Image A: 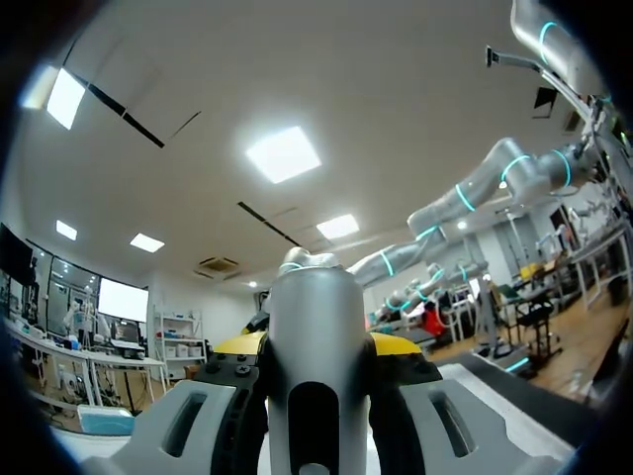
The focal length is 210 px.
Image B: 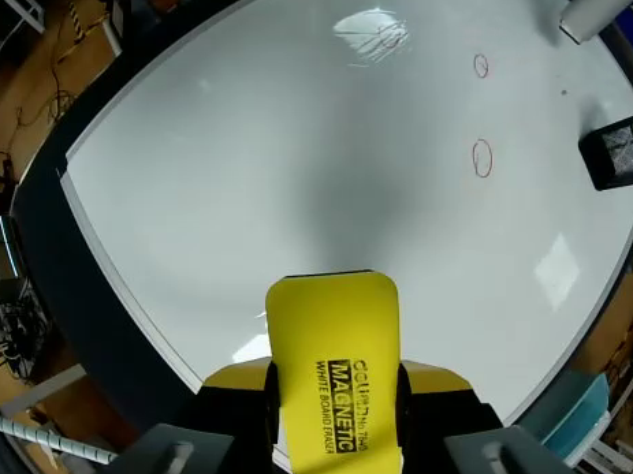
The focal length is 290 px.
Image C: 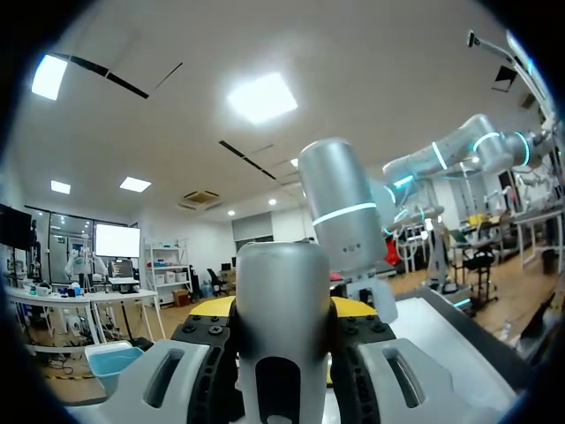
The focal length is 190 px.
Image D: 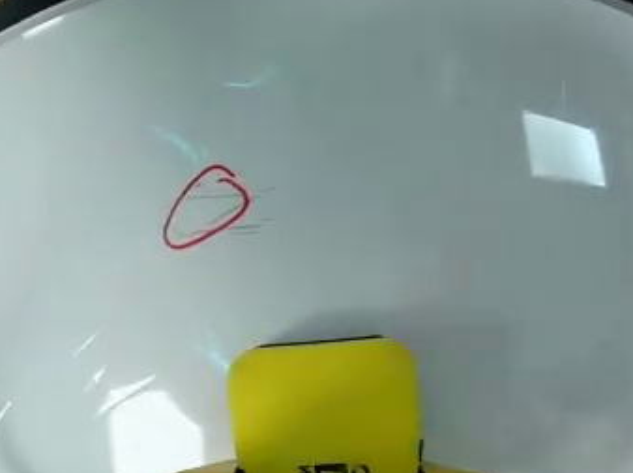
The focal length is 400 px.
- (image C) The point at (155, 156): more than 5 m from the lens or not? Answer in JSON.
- {"answer": false}
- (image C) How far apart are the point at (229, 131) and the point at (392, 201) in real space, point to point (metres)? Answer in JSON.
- {"answer_m": 2.39}
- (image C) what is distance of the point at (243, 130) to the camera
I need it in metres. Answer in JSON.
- {"answer_m": 2.23}
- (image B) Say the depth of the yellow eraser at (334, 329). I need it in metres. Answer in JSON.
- {"answer_m": 0.09}
